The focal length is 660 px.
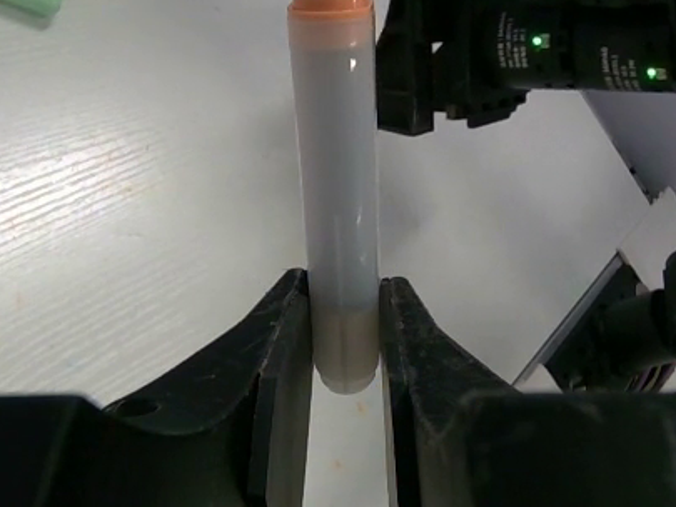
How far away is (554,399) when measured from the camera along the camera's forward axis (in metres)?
0.035

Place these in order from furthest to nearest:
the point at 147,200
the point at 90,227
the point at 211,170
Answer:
the point at 211,170, the point at 147,200, the point at 90,227

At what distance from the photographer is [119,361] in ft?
1.106

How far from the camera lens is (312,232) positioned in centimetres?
11.9

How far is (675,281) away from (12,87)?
48.0 cm

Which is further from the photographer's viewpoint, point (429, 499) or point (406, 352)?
point (406, 352)

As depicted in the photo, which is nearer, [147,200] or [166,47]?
[147,200]

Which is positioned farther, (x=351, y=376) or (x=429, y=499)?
(x=351, y=376)

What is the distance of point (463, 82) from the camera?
35.7 cm

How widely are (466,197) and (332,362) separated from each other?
1.417 feet

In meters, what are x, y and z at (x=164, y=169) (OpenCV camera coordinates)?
(-0.102, -0.050, 0.389)

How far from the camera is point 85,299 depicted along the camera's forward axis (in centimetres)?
33.8

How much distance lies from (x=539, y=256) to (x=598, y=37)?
296 millimetres

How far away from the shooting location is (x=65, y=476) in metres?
0.034

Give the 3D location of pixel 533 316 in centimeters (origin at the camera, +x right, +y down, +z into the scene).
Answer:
(16.4, 5.2, 54.4)

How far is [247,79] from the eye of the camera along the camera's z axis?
0.450m

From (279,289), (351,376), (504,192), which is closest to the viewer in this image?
(351,376)

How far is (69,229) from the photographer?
0.344m

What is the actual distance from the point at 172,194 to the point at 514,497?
14.67 inches

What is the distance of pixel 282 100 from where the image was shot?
0.462 m

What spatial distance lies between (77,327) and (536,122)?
0.497 m

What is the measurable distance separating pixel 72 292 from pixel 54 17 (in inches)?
6.55

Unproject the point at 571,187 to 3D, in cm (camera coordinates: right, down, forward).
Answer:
(23.9, -6.7, 65.2)
